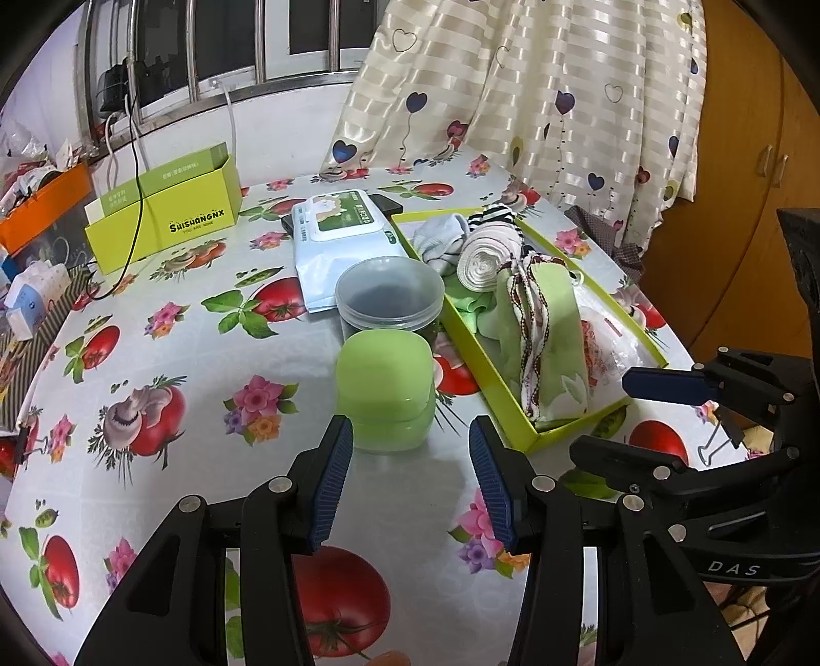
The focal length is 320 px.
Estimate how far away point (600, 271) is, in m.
0.322
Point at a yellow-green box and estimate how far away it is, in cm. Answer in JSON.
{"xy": [198, 206], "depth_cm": 35.8}
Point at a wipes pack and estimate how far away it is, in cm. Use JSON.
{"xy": [340, 230], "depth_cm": 24.5}
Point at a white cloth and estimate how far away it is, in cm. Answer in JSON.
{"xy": [493, 244], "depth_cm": 21.5}
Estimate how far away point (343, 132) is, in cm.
49.0
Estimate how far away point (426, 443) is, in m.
0.188
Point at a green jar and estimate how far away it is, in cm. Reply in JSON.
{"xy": [385, 392], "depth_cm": 14.3}
